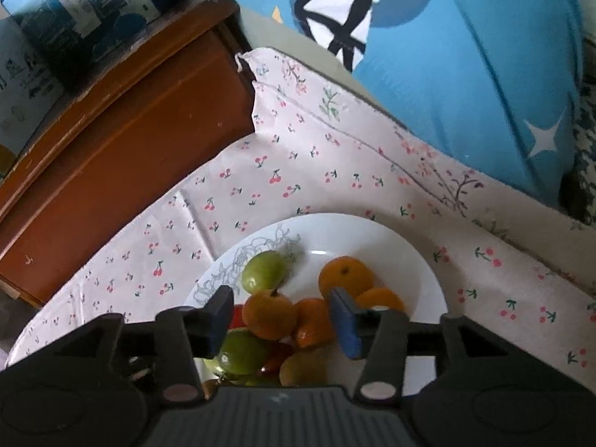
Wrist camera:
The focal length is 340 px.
After spinning the image half a turn, is the blue carton at x=76, y=0 on the right-hand side? -> yes
If your eyes travel down the frame, which of the orange at x=347, y=273 or the small red tomato at x=282, y=350 is the final one they meet? -> the small red tomato
